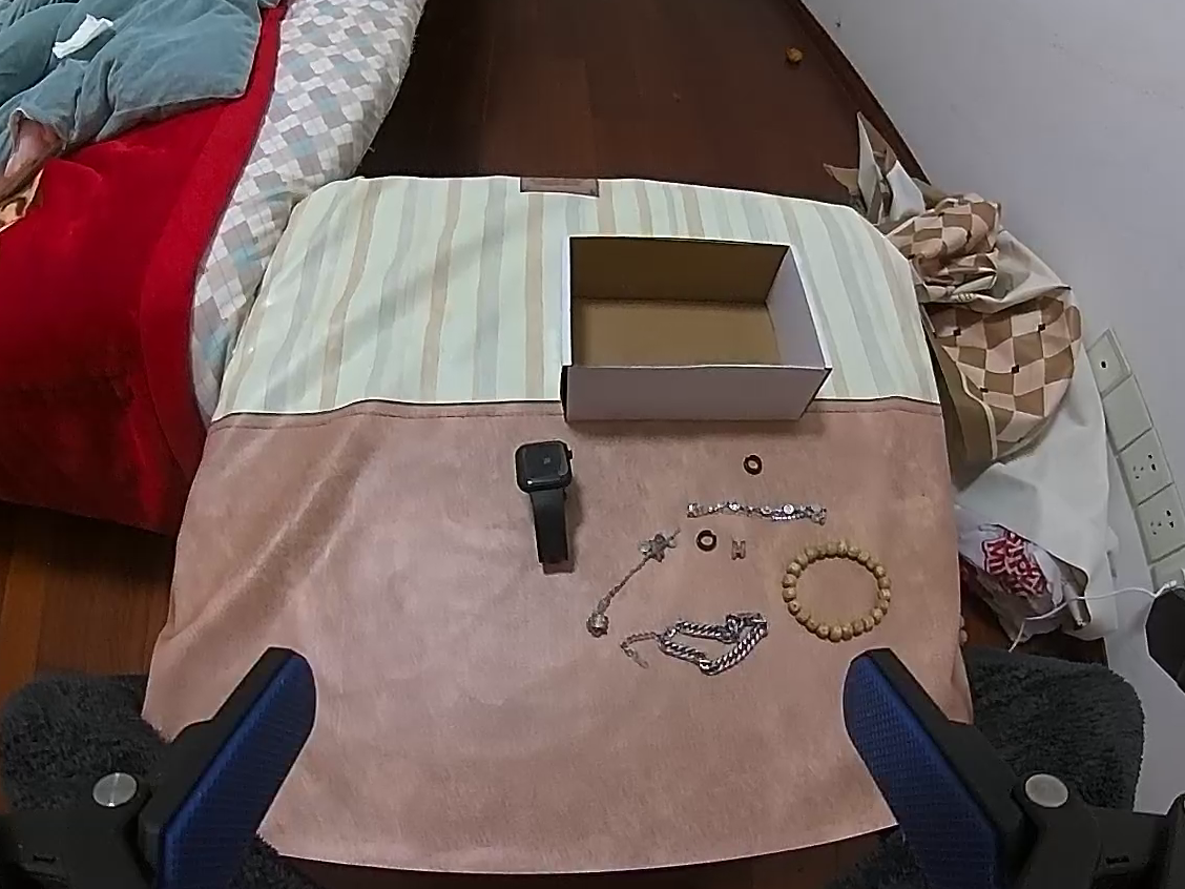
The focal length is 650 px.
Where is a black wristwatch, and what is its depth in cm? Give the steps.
Position in the image: (544, 464)
Edge pixels: (541, 441), (551, 565)
Apparent size = √((551 - 541)² + (565 - 441)²) = 124 px
Actual size ≈ 7.8 cm
Distance = focal length · actual size / apparent size = 650 · 7.8 / 124 = 40.9 cm
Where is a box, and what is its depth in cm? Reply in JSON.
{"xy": [678, 327], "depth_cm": 50.1}
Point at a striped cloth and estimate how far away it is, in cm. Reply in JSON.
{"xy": [403, 289], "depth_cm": 50.8}
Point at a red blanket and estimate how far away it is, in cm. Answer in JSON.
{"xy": [24, 370], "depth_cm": 45.3}
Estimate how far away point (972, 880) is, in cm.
6.3
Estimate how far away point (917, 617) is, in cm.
39.9
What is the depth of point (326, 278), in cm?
51.3
